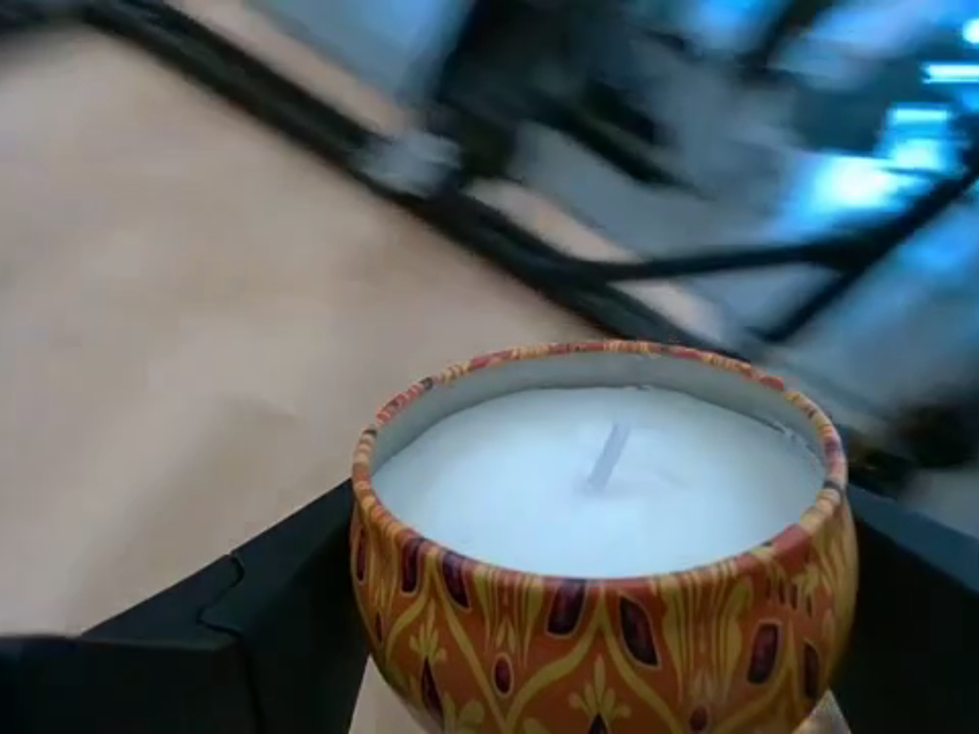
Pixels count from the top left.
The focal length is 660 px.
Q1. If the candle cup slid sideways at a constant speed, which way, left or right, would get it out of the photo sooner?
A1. right

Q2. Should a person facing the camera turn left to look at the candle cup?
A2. yes

